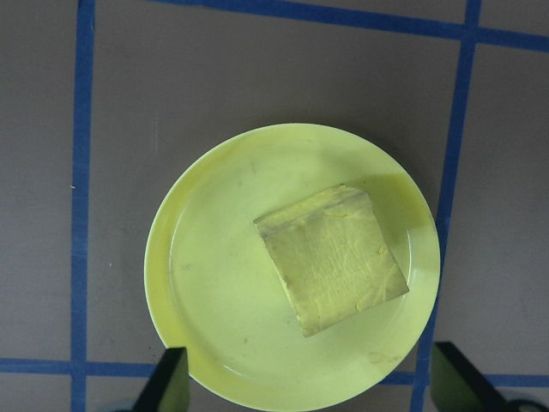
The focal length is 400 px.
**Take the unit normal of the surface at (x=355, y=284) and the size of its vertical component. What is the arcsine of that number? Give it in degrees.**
87 degrees.

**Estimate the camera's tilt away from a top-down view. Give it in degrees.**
10 degrees.

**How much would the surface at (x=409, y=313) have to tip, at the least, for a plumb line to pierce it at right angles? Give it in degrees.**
26 degrees.

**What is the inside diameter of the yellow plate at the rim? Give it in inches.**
7.0 in.

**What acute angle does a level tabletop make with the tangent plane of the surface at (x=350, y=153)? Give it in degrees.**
28 degrees.

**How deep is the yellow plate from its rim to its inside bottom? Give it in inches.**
0.5 in.

